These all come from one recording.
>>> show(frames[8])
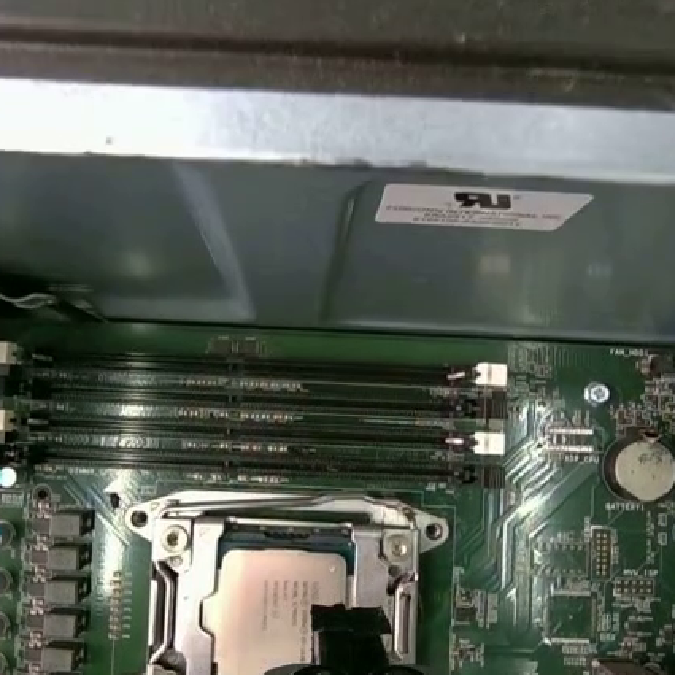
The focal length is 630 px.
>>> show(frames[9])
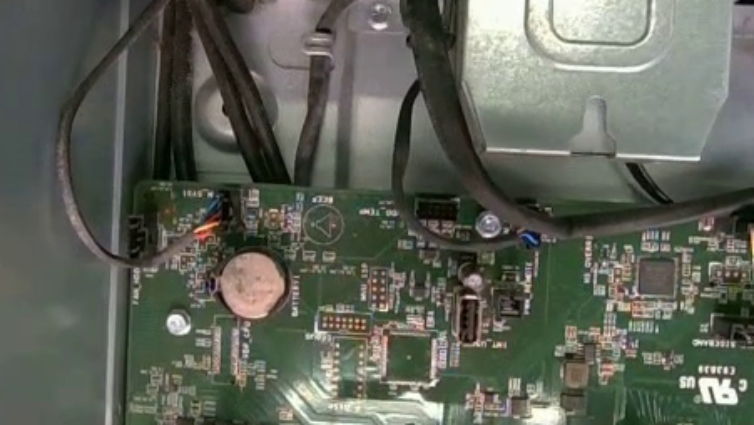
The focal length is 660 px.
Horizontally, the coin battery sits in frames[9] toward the left.
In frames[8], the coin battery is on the right.
